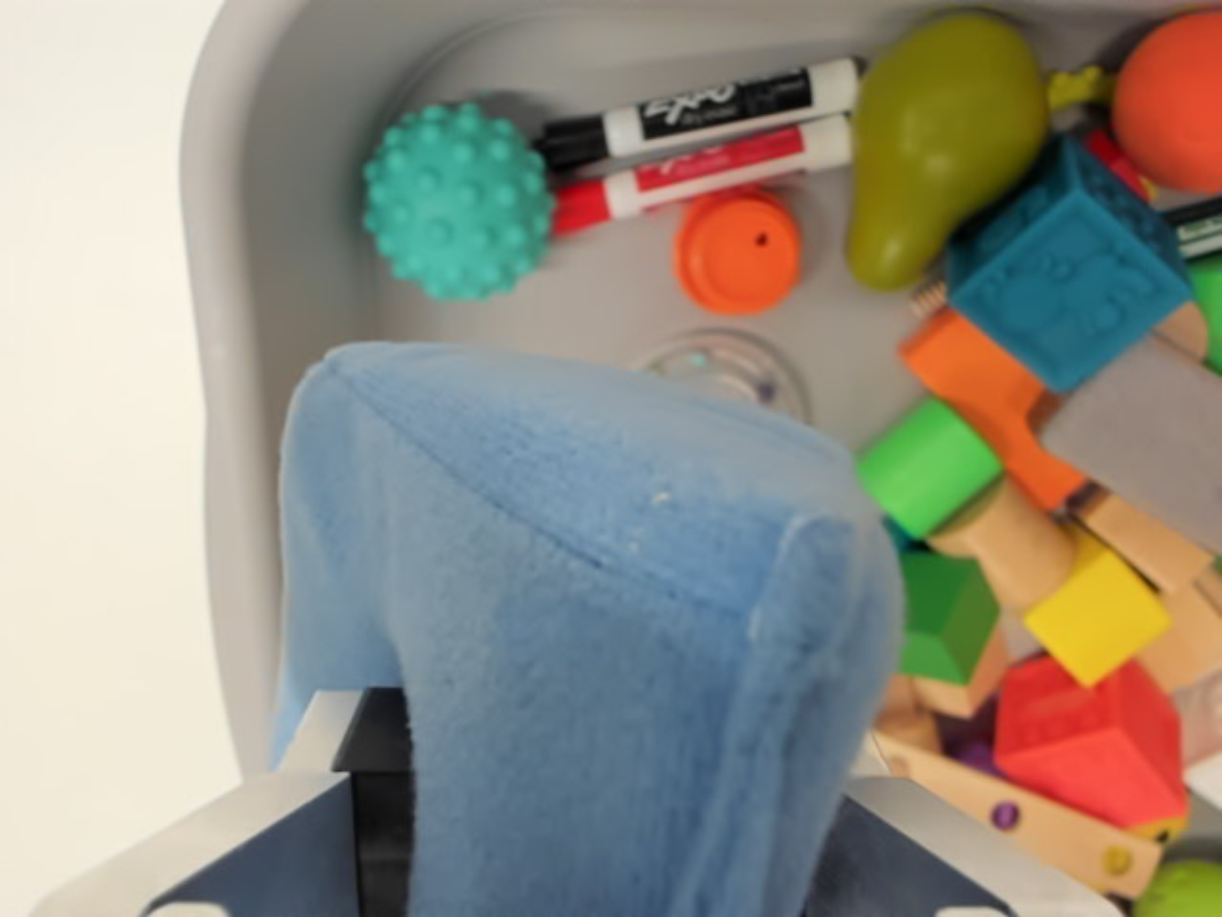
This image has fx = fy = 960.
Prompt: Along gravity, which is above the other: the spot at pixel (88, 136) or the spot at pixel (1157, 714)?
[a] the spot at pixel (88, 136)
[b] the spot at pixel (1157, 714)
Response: b

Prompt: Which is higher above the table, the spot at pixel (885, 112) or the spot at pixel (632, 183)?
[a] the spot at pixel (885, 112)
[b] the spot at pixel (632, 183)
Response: a

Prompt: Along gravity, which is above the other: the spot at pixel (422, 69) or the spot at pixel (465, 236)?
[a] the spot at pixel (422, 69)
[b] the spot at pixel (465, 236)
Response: b

